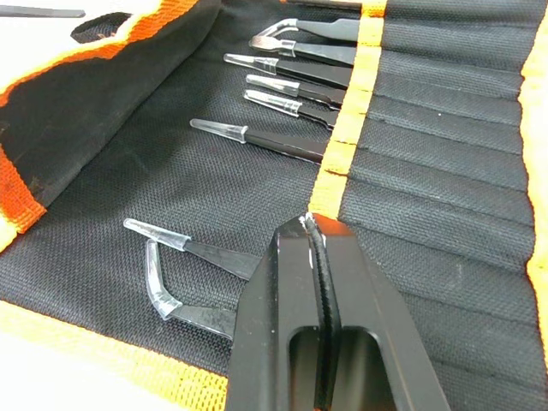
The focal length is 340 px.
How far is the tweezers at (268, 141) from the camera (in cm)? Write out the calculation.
Actual size ≈ 5.1 cm
Edge pixels: (190, 124), (322, 153)
Size in pixels = √((322 - 190)² + (153 - 124)²) = 135 px
Depth = focal length × actual size / size in pixels = 340 × 5.1 / 135 = 12.8 cm
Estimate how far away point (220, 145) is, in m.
0.12
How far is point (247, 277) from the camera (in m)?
0.09
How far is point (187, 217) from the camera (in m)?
0.10
